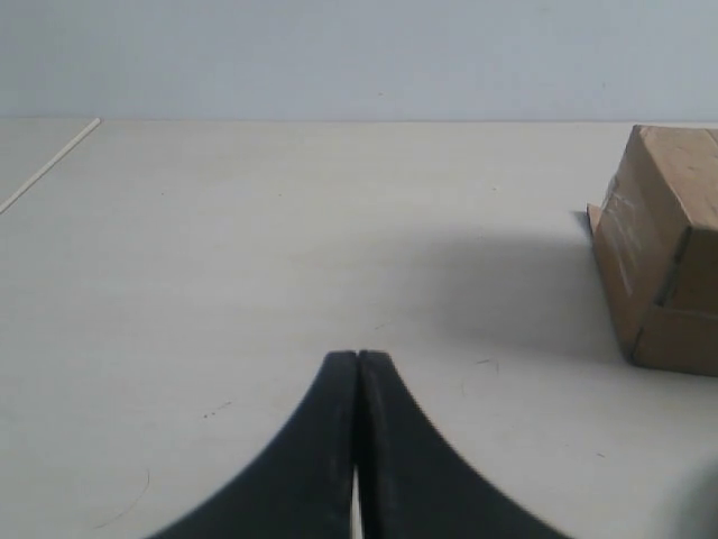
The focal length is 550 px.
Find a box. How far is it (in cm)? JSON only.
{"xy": [654, 227], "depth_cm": 32.4}
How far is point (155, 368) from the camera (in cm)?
34.9
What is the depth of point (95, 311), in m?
0.394
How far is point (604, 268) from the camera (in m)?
0.403
